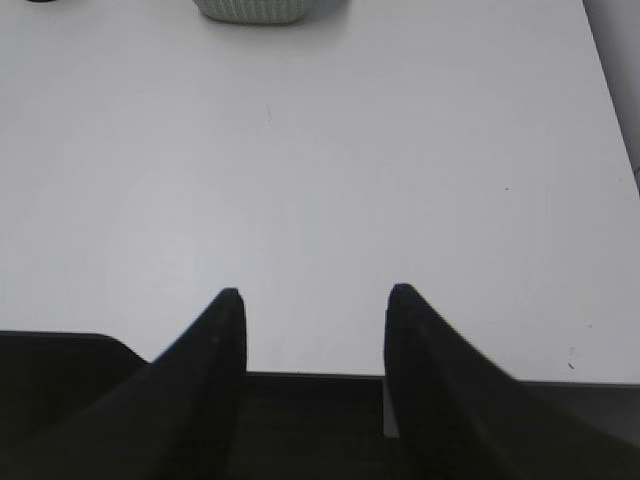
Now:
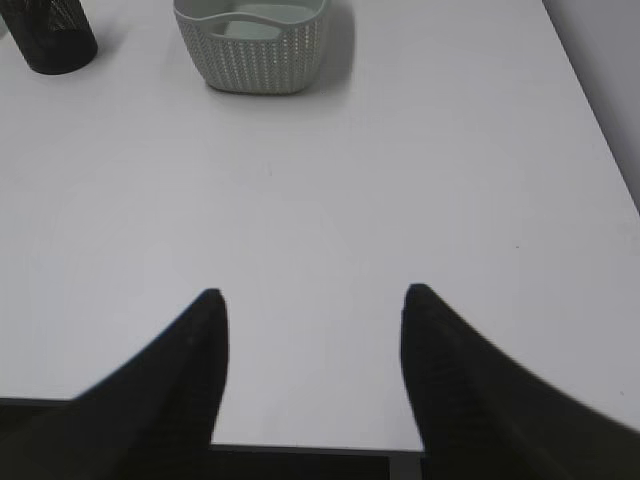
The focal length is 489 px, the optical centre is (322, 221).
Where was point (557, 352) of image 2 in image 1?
[535, 288]
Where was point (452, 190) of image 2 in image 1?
[448, 130]
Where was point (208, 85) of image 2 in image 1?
[203, 14]
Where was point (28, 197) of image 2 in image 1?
[32, 137]
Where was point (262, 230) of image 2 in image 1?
[262, 172]
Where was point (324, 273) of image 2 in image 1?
[322, 214]
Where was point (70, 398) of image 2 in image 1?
[93, 329]
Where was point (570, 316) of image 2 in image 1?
[550, 255]
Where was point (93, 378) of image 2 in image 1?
[113, 312]
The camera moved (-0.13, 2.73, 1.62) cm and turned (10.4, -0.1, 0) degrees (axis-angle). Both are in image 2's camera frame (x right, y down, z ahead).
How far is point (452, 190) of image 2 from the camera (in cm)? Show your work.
Same point in image 1: (448, 130)
Lens distortion: small
Without the rotation = (448, 130) rotated by (-10.4, 0.1, 0) degrees = (447, 220)
Disparity in y = 220 − 190 = 30 px
Pixels from centre = 220 − 221 = -1 px
Depth = (focal length × move down − pixels from centre × move ahead) / disparity = (489 × 2.73 − (-1) × 1.62) / 30 = (1334.97 − (-1.62)) / 30 = 1336.59 / 30 = 44.6 cm
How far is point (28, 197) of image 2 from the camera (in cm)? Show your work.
Same point in image 1: (32, 137)
Lens distortion: small
Without the rotation = (32, 137) rotated by (-10.4, 0.1, 0) degrees = (37, 227)
Disparity in y = 227 − 197 = 30 px
Pixels from centre = 227 − 221 = 6 px
Depth = (focal length × move down − pixels from centre × move ahead) / disparity = (489 × 2.73 − 6 × 1.62) / 30 = (1334.97 − 9.72) / 30 = 1325.25 / 30 = 44.2 cm
